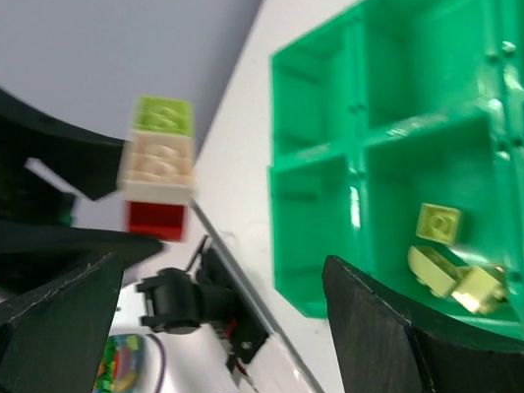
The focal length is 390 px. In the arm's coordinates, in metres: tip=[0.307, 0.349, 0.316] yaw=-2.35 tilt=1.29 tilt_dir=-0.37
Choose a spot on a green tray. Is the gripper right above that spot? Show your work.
Green tray: pixel (407, 101)
Where the gripper would land: (485, 276)
Offset right in the image ≈ -0.067 m
Offset up in the image ≈ 0.181 m
Image right, in the arm's axes = (cos(yaw), sin(yaw)) = (cos(-2.35), sin(-2.35)) = (-0.703, -0.711)
Image up, in the arm's axes = (-sin(yaw), cos(yaw)) = (0.711, -0.703)
Move = offset right × image right + offset up × image up = -0.067 × (-0.703, -0.711) + 0.181 × (0.711, -0.703) = (0.176, -0.080) m
Goal = tip + move = (0.307, 0.349) + (0.176, -0.080) = (0.483, 0.269) m
Length of the move = √(0.176² + (-0.080)²) = 0.193 m
Lined up (within 0.02 m)? 0.193 ≥ 0.02, so no
